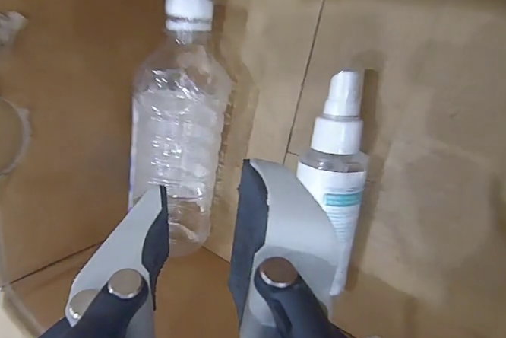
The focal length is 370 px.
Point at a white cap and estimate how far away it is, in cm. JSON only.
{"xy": [337, 130], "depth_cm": 19.6}
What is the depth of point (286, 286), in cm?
8.4
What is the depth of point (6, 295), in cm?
25.2
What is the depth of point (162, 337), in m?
0.24
